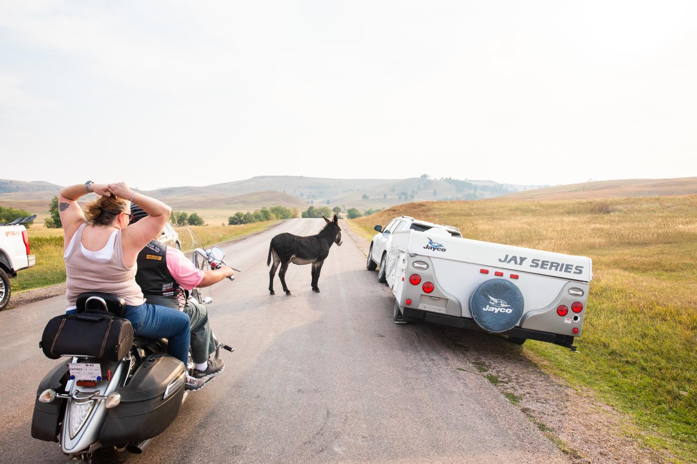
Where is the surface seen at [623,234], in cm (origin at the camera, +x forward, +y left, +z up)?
(2319, -1611, -15)

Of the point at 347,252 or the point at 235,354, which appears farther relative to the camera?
the point at 347,252

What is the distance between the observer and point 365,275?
12419mm

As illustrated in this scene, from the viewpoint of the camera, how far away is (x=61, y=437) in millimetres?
2494

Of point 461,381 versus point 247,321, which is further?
point 247,321

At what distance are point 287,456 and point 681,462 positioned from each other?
143 inches

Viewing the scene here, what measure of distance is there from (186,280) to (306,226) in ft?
122

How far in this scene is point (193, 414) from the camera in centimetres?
379

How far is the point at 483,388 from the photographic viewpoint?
4767mm

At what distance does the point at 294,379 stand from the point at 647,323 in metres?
6.78

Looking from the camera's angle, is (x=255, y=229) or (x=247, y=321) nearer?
(x=247, y=321)

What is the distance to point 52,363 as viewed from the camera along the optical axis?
4836 mm

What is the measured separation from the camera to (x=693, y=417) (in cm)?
459

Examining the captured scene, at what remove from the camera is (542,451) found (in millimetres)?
3552

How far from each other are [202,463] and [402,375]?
2.68 metres

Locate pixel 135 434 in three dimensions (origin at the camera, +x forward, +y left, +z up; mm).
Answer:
(2654, 1503, -1430)

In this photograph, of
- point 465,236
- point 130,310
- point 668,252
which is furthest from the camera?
point 465,236

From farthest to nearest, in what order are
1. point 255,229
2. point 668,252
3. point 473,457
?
point 255,229 → point 668,252 → point 473,457

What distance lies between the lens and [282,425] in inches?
144

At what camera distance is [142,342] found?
313 cm

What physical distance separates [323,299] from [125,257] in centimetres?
648

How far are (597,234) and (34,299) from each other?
89.3ft

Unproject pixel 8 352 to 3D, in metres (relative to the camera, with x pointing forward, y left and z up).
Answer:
(5.13, 4.69, -1.67)
